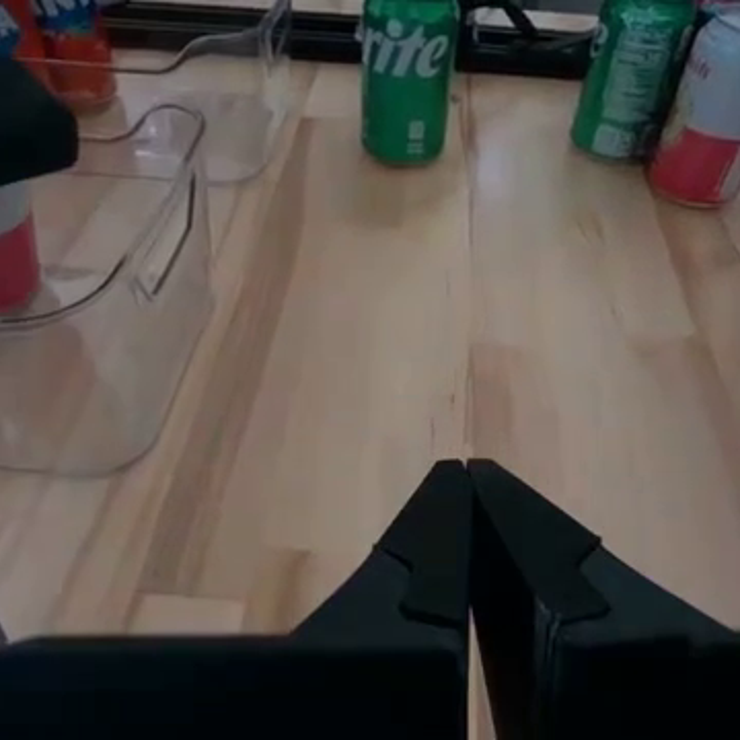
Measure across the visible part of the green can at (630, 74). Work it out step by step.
Actual span ≈ 5.7 cm
Edge pixels: (591, 64), (669, 84)
Span in the image = √((669 − 591)² + (84 − 64)²) = 81 px
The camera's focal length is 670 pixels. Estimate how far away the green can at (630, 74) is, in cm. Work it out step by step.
Depth = focal length × actual span ÷ span in the image = 670 × 5.7 ÷ 81 = 47.1 cm
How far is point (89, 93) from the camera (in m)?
0.54
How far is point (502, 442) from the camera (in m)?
0.33
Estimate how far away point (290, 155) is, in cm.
51.4
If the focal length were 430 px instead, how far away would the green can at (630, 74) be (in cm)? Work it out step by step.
Depth = focal length × actual span ÷ span in the image = 430 × 5.7 ÷ 81 = 30.3 cm
